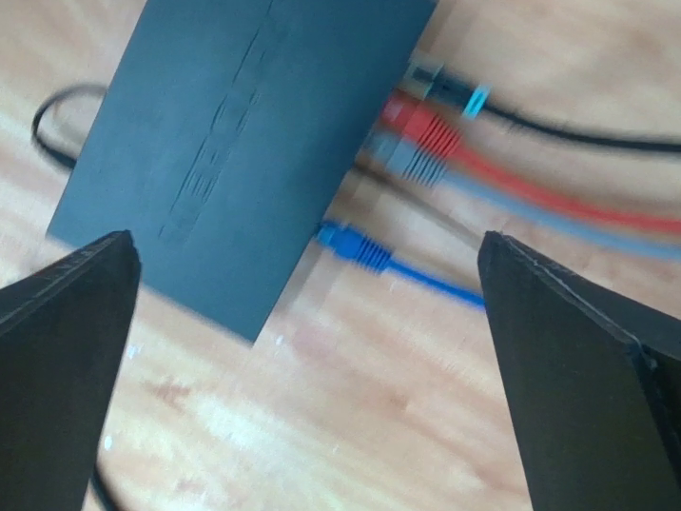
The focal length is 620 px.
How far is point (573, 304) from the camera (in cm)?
9.6
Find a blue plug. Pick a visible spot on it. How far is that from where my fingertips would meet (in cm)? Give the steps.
Where the fingertips would meet: pixel (307, 246), depth ≈ 14.9 cm
Blue plug: pixel (351, 247), depth ≈ 25.8 cm
Forward = object depth - fingertip depth = 25.8 - 14.9 = 10.9 cm
Right of the fingertips ≈ 1.8 cm
Down from the fingertips ≈ 1.3 cm
Straight-line distance = √(forward² + right² + down²) = √(10.9² + 1.8² + 1.3²) = 11.1 cm
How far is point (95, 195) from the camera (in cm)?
25.4
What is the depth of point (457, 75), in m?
0.256
